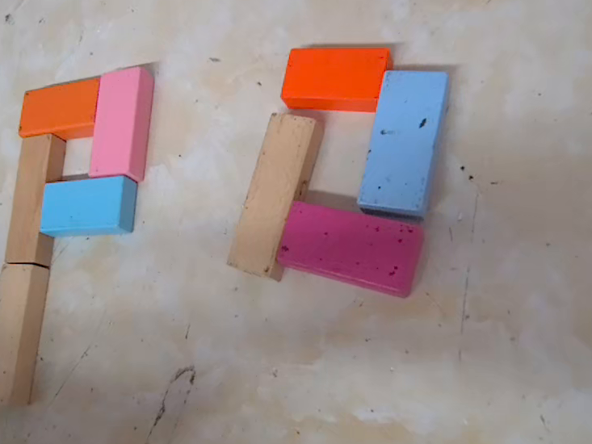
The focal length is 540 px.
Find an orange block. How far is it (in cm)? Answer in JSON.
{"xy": [329, 77], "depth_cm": 26.5}
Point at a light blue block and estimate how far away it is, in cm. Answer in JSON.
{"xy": [87, 207], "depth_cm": 30.9}
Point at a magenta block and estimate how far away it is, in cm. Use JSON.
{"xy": [341, 245], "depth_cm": 24.5}
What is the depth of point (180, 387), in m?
0.279
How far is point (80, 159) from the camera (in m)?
0.337
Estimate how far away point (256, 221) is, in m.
0.265
